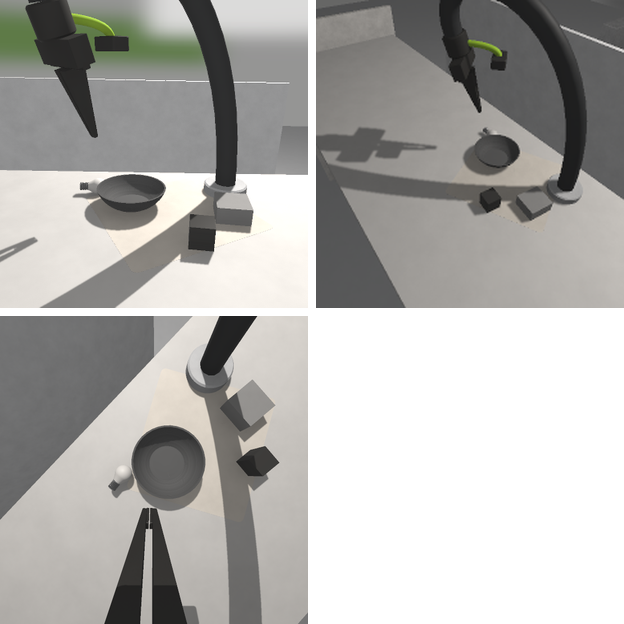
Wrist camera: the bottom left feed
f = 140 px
Measured point to point, the bowl at (168,461) and point (93,505) are 6.9 inches apart.
From the block at (247,406) to the cube at (257,461) it is 4.1 inches.
The cube at (257,461) sits 9.4 inches from the camera.
The block at (247,406) appears at a camera distance of 9.8 inches.
Looking through the camera, the bowl at (168,461) is about 10.7 inches away.
The bulb at (120,477) has a depth from the camera of 9.7 inches.
The vector from point (241,545) to the bulb at (120,477) has a length of 10.8 inches.
